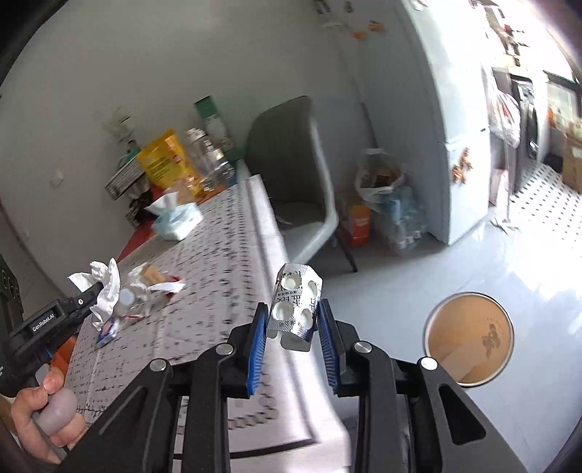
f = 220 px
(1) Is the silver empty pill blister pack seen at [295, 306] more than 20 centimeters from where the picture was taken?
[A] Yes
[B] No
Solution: [B] No
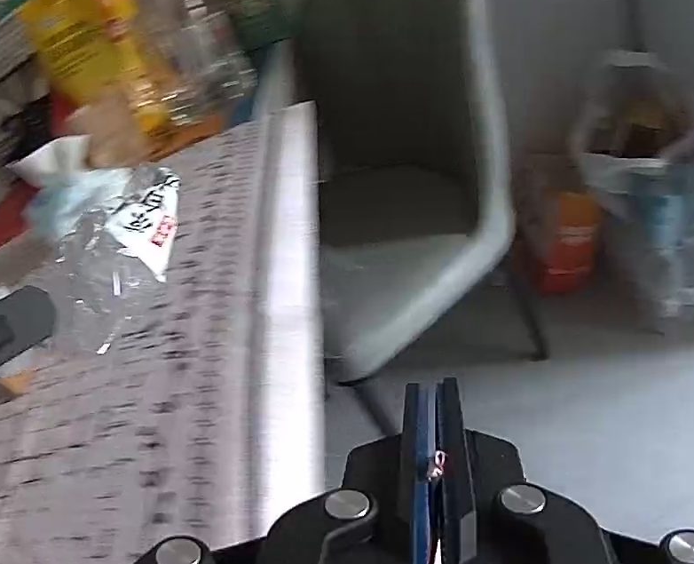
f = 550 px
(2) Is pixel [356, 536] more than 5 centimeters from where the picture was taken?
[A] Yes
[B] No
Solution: [A] Yes
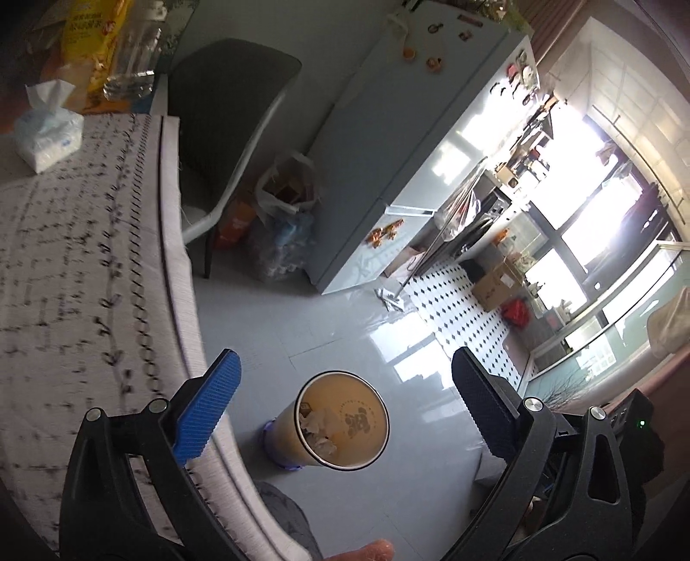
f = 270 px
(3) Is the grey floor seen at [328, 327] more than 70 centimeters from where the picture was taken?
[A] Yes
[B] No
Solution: [A] Yes
